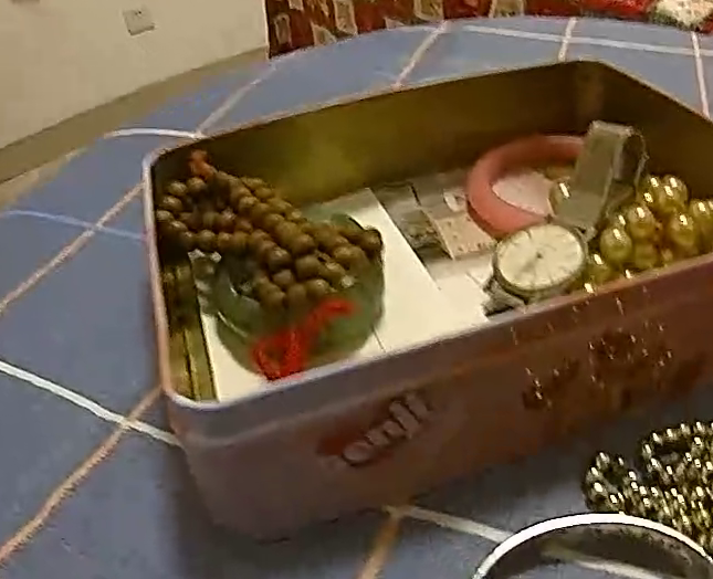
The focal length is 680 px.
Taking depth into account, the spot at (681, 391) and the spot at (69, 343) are 8.0 inches apart.
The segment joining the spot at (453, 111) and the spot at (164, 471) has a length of 7.4 inches.
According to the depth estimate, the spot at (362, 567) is 5.9 inches from the camera.
